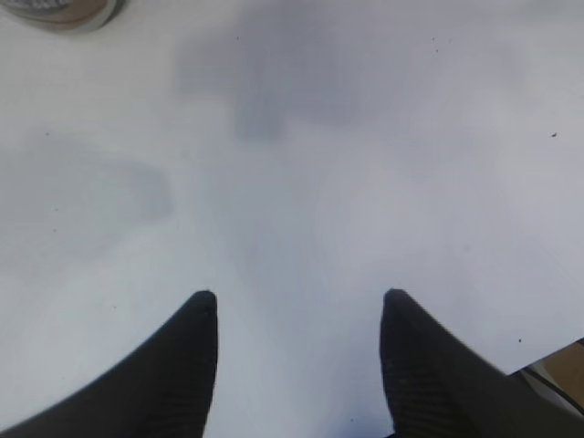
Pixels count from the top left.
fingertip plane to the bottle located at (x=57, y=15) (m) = 0.082
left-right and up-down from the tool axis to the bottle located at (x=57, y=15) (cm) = 9.1 left, then 7.8 up
